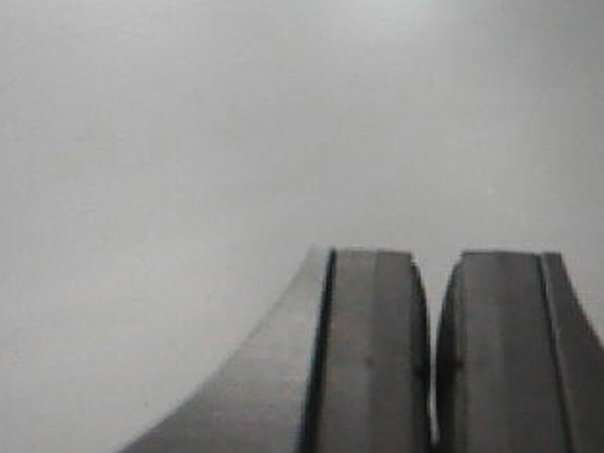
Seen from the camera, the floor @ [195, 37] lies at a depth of 182.9 centimeters.
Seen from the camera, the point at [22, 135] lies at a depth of 169.0 centimeters.
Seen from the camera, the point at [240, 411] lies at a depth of 9.7 centimeters.
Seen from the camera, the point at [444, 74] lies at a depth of 164.4 centimeters.
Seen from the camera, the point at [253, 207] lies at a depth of 149.1 centimeters.
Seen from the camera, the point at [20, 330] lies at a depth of 139.3 centimeters.
